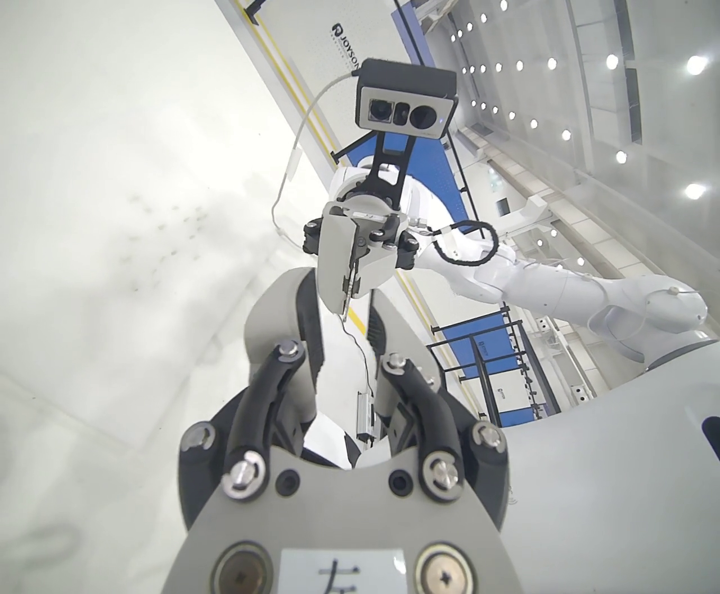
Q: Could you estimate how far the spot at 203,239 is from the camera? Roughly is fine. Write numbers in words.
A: Twenty-eight centimetres
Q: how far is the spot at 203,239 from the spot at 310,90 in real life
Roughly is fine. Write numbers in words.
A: Three hundred three centimetres
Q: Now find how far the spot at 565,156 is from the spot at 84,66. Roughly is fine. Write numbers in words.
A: Nine hundred ninety-five centimetres
